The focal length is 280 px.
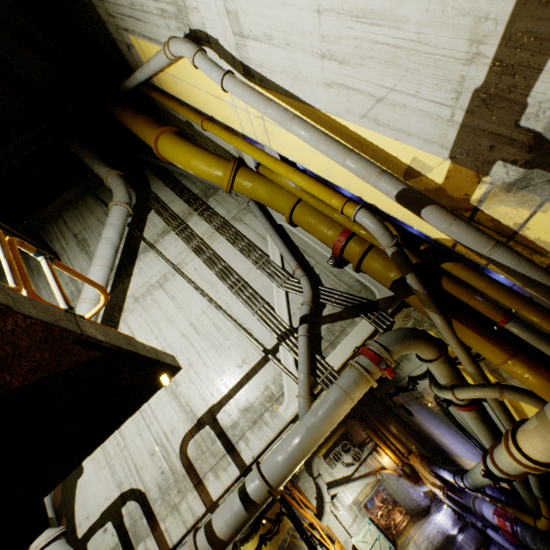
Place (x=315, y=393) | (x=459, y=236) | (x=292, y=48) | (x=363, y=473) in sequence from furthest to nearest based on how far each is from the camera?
(x=363, y=473), (x=315, y=393), (x=292, y=48), (x=459, y=236)

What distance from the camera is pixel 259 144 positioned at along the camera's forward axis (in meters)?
6.98

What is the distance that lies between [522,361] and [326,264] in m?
4.05

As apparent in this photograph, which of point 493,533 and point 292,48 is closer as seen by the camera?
point 292,48

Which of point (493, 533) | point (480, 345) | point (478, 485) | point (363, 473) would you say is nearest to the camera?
point (480, 345)

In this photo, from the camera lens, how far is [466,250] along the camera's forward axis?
3838 mm

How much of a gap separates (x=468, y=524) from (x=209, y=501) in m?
14.7

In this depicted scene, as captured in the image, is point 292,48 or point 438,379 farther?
point 438,379

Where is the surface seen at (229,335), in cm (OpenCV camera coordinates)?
(-109, 146, 664)

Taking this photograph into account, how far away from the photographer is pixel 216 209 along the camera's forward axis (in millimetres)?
8742

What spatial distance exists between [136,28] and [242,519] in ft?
35.2

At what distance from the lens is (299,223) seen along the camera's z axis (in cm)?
699

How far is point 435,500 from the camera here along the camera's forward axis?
17.2 metres

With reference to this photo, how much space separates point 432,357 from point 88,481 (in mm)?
7614

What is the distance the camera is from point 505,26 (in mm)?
2043

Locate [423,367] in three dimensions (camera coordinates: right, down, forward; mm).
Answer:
(4468, 2785, 8289)

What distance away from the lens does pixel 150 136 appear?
7.77 m

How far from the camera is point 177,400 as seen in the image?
6.18 m

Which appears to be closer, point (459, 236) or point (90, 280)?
point (459, 236)

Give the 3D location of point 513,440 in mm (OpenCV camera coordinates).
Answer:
(3625, 2514, 4180)

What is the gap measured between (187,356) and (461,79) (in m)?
6.73

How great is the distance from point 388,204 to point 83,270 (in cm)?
910

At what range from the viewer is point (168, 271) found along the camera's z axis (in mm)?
7980
